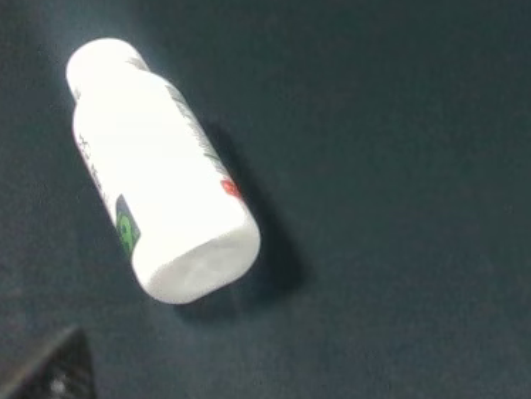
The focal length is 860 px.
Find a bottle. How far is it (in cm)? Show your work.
Location: (188, 233)
Edges: (100, 192), (206, 139)
Size in pixels = sqrt((206 - 100)^2 + (192 - 139)^2) = 119 px
Actual size ≈ 5.3 cm
Distance = focal length * actual size / size in pixels = 860 * 5.3 / 119 = 38.3 cm
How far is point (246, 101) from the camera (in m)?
0.483
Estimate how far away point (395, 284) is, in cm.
40.5
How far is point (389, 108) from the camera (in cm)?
47.8
